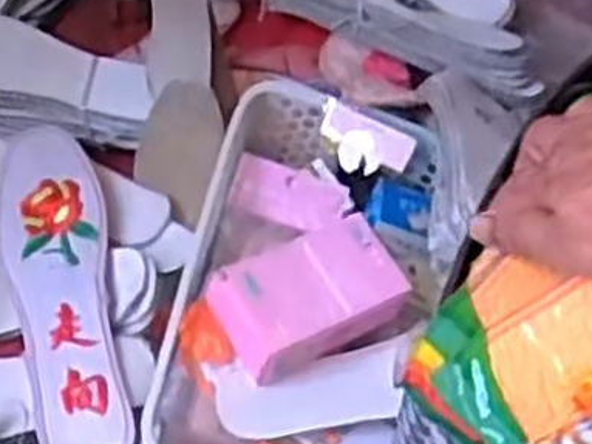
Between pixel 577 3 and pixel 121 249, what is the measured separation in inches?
18.33

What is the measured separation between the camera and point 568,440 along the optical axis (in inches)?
17.74

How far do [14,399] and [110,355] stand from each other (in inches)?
2.75

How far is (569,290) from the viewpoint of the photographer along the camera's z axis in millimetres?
475

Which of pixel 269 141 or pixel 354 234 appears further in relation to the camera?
pixel 269 141

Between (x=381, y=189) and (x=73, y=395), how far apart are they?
0.26 m

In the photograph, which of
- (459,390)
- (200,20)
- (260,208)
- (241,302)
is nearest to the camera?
(459,390)

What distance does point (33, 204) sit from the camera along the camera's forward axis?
2.552 feet

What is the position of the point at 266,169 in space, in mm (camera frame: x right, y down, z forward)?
(-21, -37, 783)

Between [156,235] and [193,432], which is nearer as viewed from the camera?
[193,432]

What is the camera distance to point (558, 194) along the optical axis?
17.92 inches

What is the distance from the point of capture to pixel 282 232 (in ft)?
2.55

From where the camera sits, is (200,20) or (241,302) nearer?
(241,302)

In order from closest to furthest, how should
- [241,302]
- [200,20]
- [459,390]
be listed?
1. [459,390]
2. [241,302]
3. [200,20]

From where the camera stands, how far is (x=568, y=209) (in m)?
0.45

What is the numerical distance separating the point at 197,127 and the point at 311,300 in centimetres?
19.9

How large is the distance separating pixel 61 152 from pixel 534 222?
430 millimetres

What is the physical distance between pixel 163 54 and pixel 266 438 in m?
0.31

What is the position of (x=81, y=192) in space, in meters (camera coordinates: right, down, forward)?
(-0.155, -0.021, 0.789)

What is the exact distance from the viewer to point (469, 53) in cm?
87.0

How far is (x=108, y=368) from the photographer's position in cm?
73.0

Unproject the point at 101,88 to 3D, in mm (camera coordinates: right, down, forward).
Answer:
(-148, -101, 831)

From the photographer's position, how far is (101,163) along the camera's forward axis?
84.0 cm
